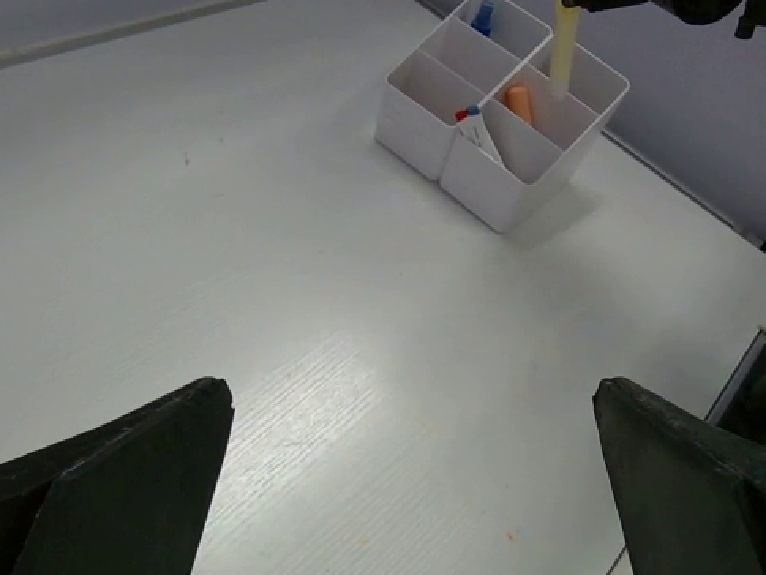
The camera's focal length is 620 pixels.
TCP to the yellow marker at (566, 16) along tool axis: 41 cm.
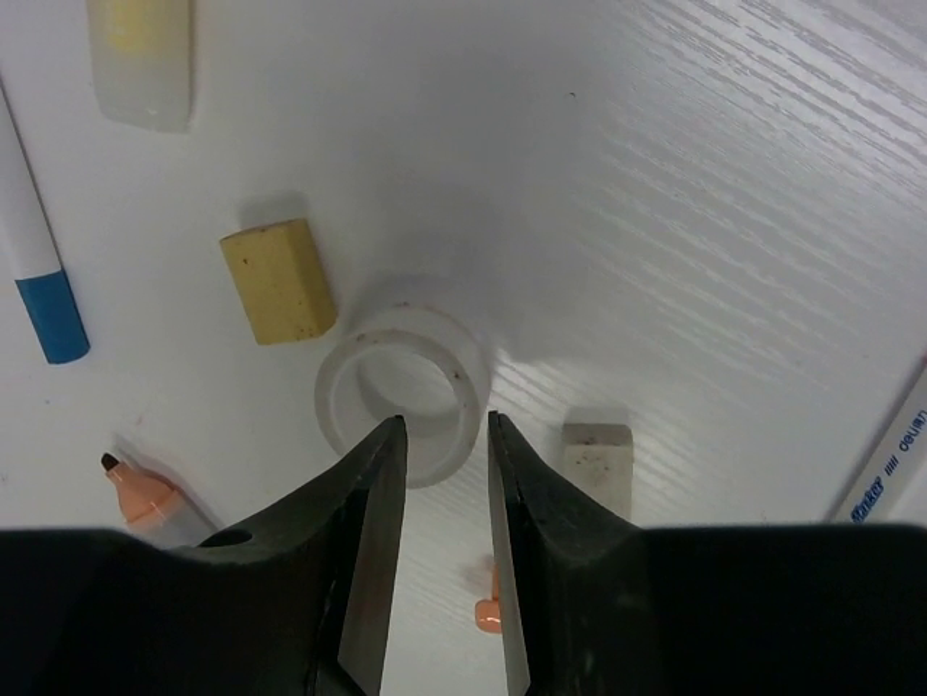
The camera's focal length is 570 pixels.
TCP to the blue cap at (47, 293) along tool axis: 5 cm.
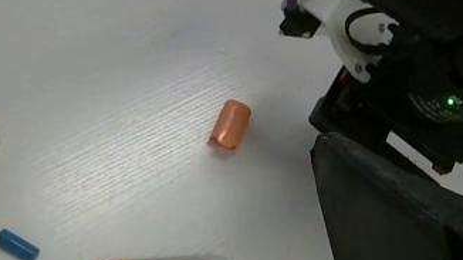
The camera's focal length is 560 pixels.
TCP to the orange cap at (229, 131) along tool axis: 17 cm.
